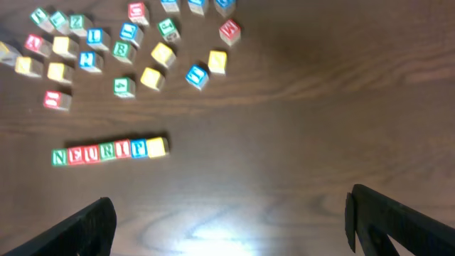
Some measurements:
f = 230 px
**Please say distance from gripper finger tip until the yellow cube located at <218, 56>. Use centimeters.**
36.8 cm

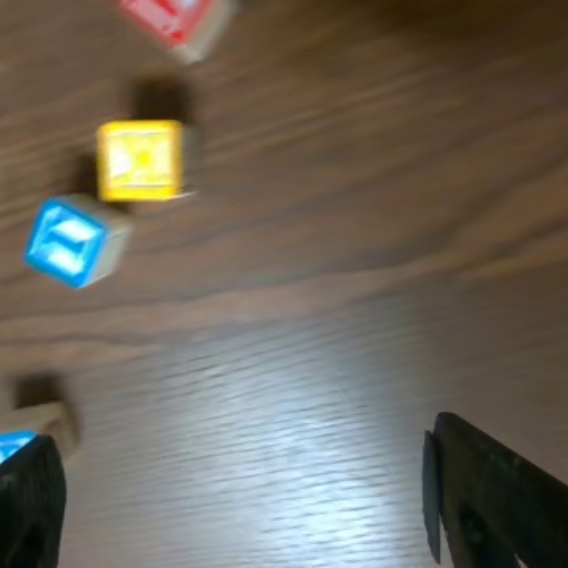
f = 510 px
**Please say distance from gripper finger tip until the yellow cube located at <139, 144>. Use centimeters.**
14.5 cm

